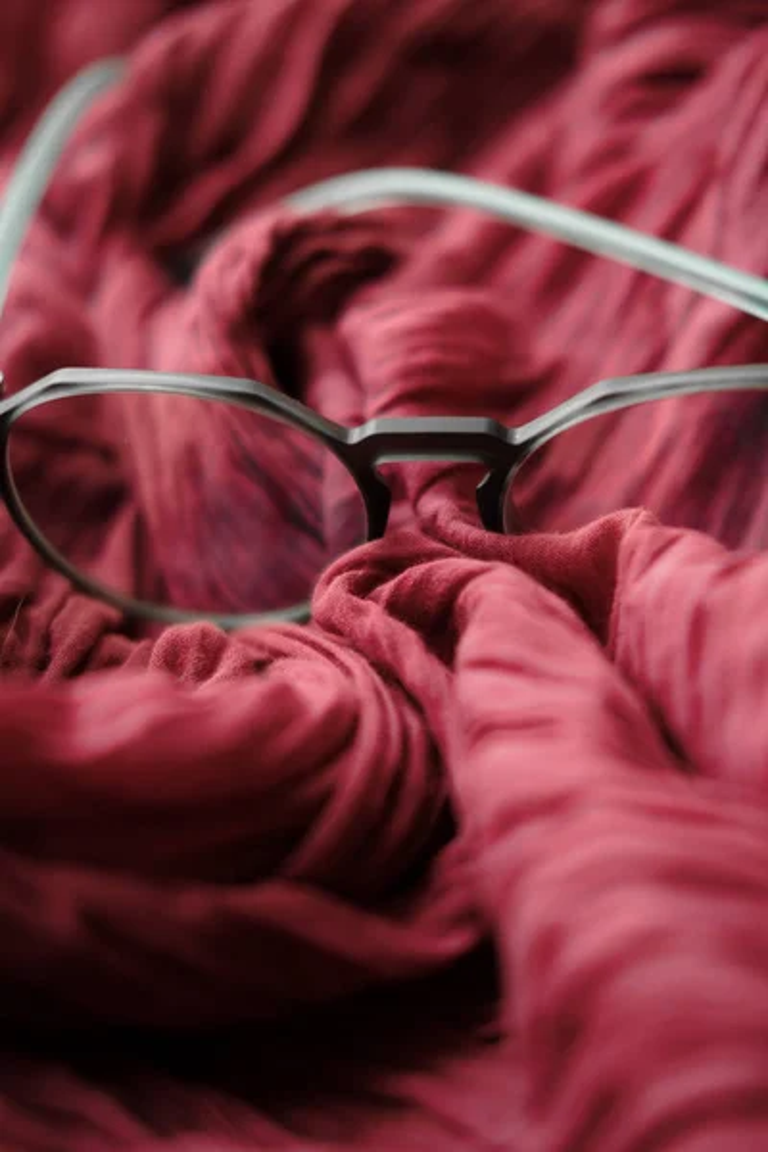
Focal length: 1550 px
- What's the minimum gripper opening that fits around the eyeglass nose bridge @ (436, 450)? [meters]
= 0.022
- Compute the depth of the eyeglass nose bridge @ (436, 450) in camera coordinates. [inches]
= 7.7
